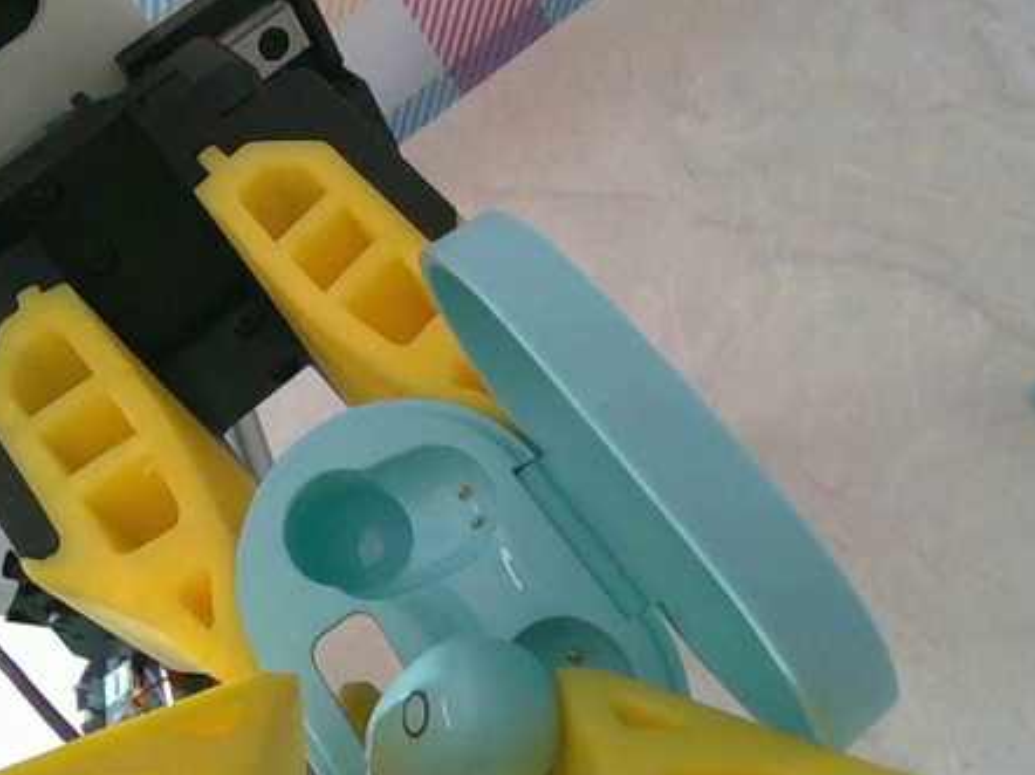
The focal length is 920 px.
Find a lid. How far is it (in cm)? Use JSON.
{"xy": [673, 497], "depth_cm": 7.1}
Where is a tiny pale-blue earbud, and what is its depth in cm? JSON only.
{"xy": [460, 743], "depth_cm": 8.0}
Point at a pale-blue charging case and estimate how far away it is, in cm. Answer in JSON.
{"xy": [617, 520], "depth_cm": 9.5}
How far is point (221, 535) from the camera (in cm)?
11.3
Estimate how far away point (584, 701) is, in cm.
8.1
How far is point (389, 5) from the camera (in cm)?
66.3
